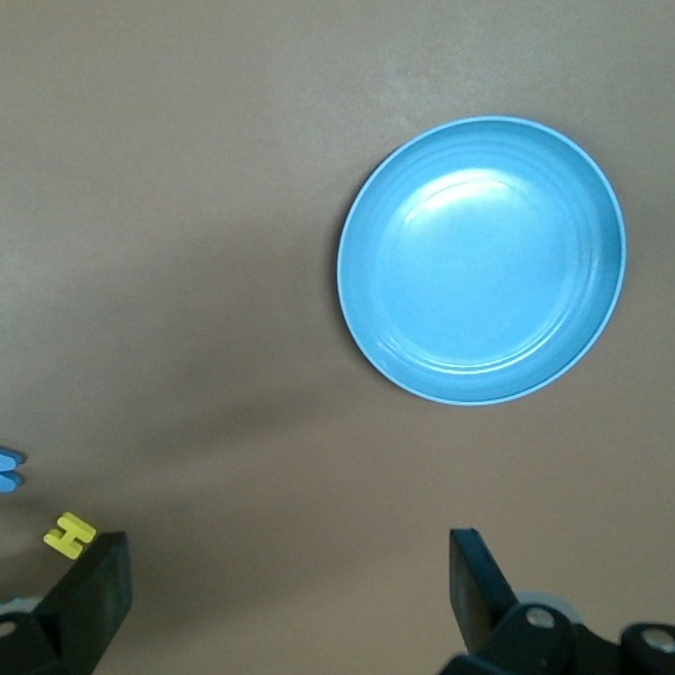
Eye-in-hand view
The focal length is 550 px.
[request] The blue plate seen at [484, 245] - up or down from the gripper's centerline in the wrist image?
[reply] up
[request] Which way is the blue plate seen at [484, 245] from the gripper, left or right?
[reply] right
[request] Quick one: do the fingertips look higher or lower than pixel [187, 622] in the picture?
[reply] higher
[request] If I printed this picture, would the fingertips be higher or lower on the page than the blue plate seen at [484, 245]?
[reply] lower
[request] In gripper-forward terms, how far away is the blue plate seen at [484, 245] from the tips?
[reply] 0.233 metres
